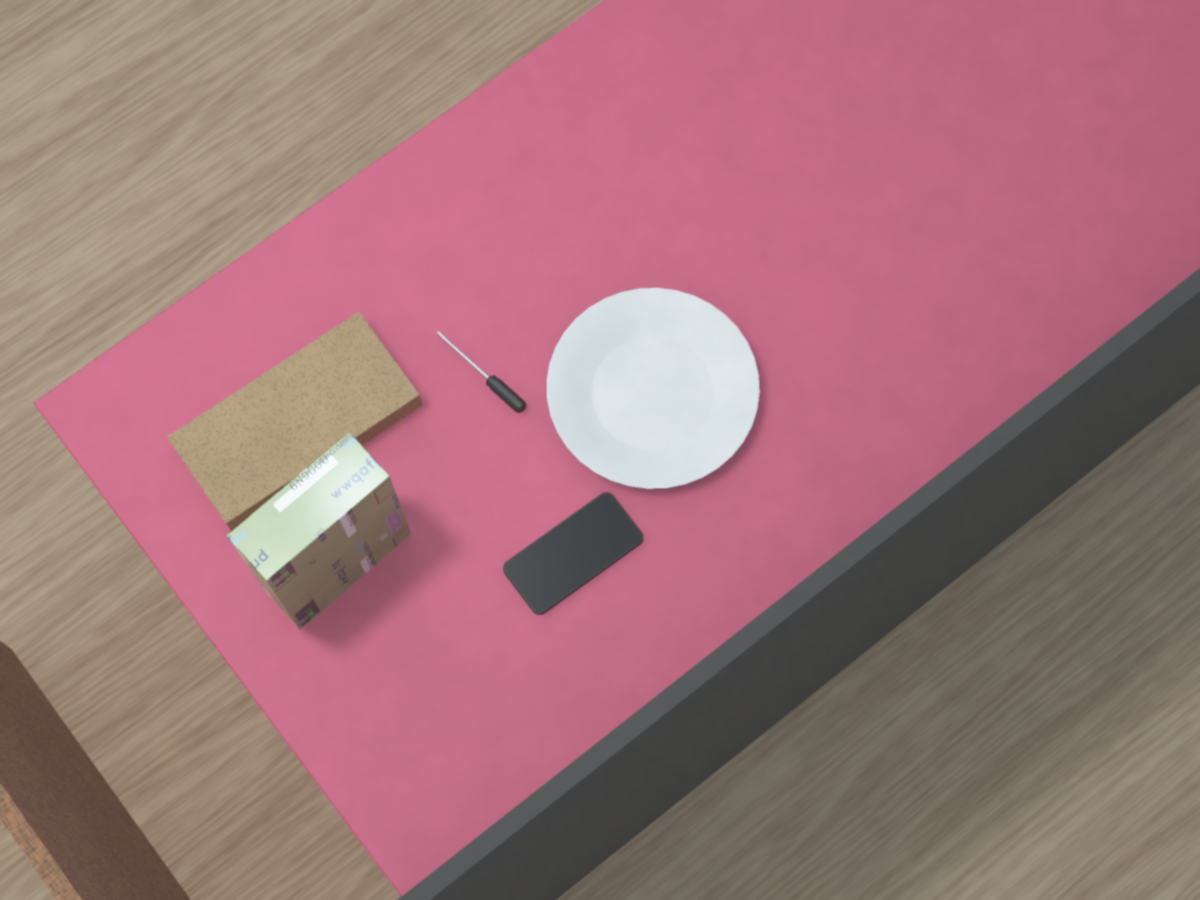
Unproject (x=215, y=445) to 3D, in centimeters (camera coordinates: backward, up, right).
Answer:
(-228.7, 0.5, -42.8)

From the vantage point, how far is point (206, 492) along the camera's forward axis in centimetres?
227.0

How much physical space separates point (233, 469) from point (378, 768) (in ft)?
1.21

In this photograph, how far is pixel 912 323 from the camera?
7.748ft

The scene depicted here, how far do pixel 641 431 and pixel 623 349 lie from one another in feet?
0.33

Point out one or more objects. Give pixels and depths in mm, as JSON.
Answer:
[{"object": "phone", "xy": [573, 553], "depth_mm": 2274}, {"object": "plate", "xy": [653, 388], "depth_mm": 2337}]

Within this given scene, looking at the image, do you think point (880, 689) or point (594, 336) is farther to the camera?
point (880, 689)

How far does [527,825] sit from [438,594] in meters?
0.32

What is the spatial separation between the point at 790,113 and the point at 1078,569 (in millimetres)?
890

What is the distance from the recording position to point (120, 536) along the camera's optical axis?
298.0 cm

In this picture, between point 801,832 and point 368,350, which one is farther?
point 801,832

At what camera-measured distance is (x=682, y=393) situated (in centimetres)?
233.5

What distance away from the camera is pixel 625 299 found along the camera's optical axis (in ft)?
7.72

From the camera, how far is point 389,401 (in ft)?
7.55

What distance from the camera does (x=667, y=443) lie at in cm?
231.6

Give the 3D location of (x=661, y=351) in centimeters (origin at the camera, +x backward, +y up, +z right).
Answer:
(-235.0, 11.3, 7.0)

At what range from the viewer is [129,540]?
9.769 ft

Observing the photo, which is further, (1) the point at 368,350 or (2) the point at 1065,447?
(2) the point at 1065,447
